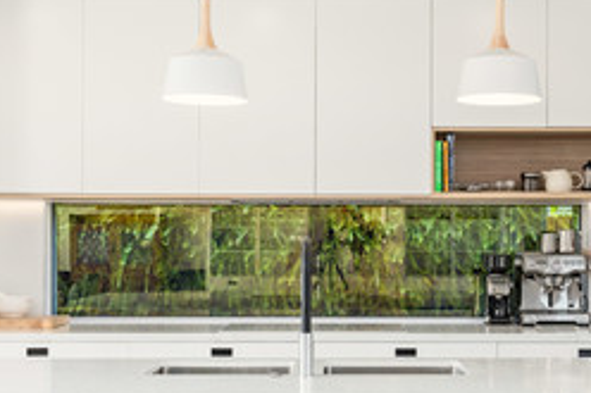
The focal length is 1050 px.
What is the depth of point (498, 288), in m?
5.383
